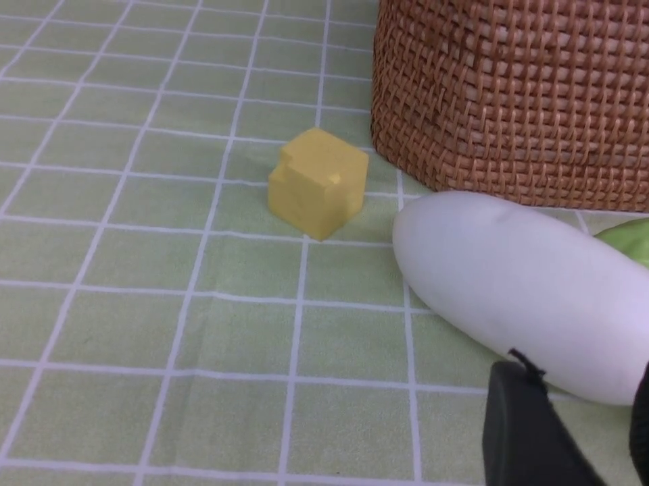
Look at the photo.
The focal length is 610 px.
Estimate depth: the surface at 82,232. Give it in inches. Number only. 11.2
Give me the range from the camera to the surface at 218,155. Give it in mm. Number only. 332
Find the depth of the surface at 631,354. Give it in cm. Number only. 19.8
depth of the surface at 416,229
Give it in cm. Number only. 24.2
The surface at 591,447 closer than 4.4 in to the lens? Nope.
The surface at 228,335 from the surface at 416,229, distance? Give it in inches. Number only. 3.4
